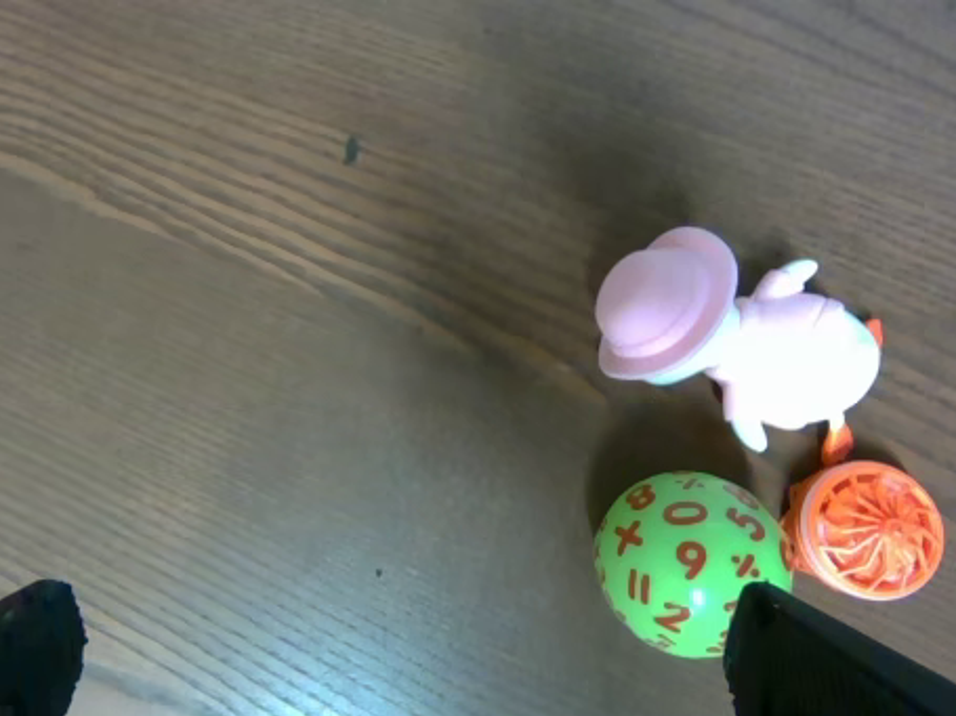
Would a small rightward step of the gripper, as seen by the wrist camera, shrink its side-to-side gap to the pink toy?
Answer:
yes
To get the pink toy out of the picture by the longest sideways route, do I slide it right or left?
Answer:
left
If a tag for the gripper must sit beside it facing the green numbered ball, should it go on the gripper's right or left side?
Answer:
right
